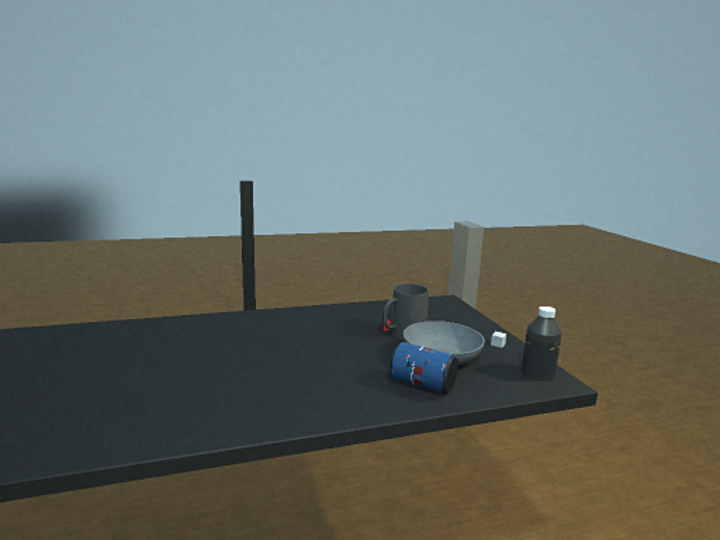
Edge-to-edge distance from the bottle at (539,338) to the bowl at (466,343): 79 mm
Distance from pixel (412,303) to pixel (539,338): 285 mm
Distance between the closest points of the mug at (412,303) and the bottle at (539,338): 235 mm
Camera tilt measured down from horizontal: 16°
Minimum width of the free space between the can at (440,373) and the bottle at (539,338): 154 mm
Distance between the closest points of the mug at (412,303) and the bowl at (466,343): 15 mm
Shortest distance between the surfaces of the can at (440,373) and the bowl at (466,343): 12 mm
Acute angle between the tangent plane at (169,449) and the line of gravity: 90°
